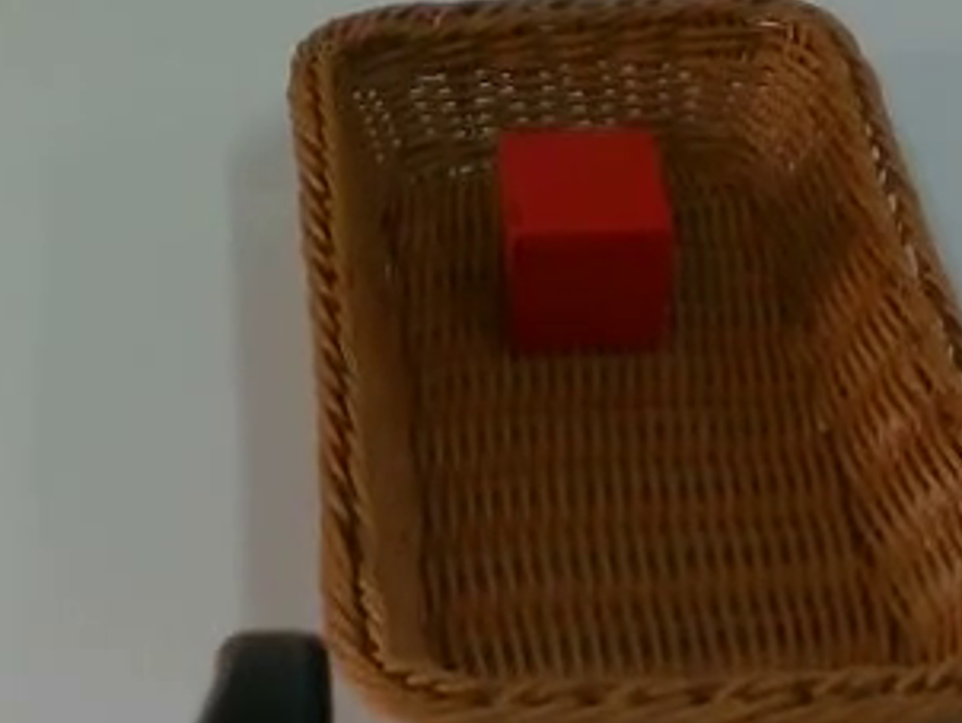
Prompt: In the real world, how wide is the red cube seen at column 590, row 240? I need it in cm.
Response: 5.1 centimeters

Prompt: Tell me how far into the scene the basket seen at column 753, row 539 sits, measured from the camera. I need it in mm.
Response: 570 millimeters

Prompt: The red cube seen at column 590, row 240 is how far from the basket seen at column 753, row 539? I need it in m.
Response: 0.100 meters

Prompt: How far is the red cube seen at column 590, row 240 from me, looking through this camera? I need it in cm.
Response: 59.6 centimeters

